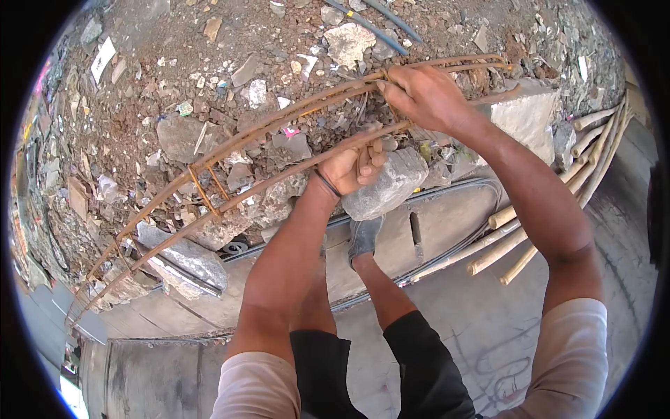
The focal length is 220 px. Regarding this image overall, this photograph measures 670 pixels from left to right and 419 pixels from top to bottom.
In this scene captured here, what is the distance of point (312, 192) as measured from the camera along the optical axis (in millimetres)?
335

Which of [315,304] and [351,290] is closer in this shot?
[315,304]

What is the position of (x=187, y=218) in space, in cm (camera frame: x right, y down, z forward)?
(-36.1, 0.7, 42.3)

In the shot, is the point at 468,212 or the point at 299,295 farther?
the point at 468,212

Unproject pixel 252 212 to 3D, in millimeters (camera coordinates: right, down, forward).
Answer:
(-199, -7, 472)

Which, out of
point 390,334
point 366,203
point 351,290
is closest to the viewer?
point 366,203

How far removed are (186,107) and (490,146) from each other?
0.426 meters

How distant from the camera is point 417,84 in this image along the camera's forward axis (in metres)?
0.205

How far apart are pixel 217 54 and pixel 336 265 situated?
0.751 m

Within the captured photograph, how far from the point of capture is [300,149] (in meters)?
0.364

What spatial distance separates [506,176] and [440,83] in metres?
0.136

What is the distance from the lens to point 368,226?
626 millimetres

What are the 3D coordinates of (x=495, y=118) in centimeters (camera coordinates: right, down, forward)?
(32.1, -19.9, 31.7)

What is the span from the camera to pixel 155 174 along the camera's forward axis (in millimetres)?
306

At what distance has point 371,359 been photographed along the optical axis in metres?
0.903

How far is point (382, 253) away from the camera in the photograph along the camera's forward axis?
84.1cm

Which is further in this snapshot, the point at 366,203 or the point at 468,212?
the point at 468,212

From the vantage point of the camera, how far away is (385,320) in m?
0.515

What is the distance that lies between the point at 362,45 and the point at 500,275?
1.180 m

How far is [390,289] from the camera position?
548 millimetres

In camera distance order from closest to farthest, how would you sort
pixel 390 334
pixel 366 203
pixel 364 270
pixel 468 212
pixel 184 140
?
pixel 184 140, pixel 366 203, pixel 390 334, pixel 364 270, pixel 468 212

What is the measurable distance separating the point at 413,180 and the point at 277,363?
15.89 inches

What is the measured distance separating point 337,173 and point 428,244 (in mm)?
689
